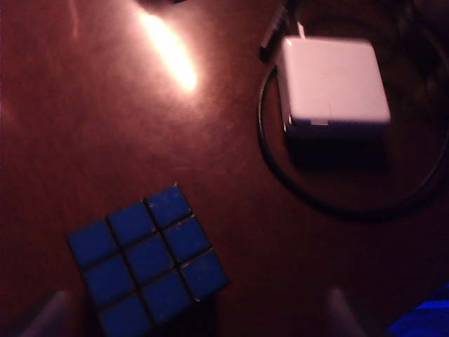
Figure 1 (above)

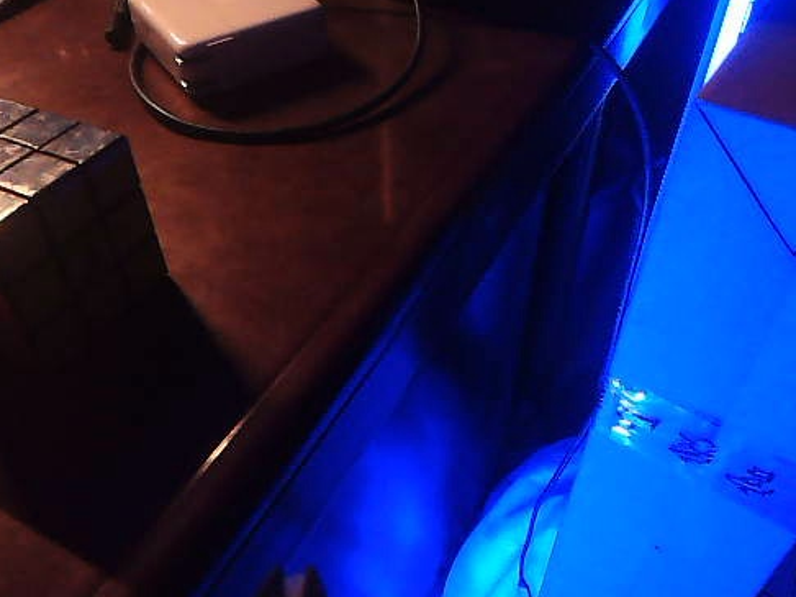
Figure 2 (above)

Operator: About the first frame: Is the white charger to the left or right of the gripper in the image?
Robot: right
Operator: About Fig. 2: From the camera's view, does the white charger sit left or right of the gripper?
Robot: left
